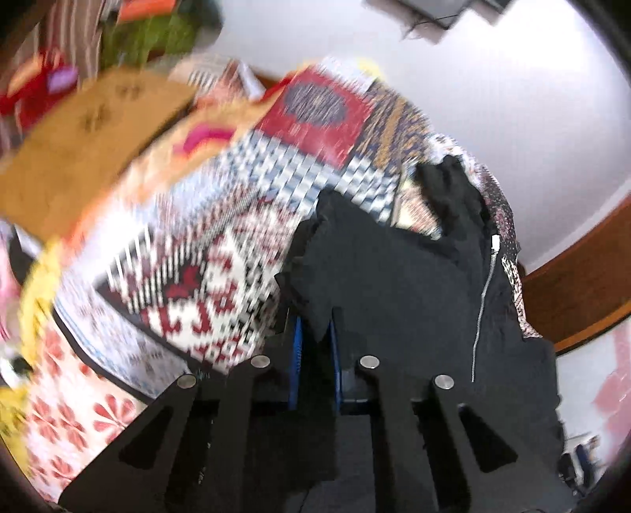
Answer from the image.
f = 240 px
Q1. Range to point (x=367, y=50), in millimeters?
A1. I'd estimate 867 mm.

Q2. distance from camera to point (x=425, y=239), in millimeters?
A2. It's roughly 256 mm from the lens.

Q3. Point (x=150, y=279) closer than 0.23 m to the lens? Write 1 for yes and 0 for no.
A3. 1

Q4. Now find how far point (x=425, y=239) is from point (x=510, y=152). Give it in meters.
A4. I get 1.427 m.

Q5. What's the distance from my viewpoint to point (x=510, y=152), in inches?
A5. Roughly 40.0 in from the viewpoint.

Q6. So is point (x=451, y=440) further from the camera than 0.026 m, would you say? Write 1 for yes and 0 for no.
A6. 1

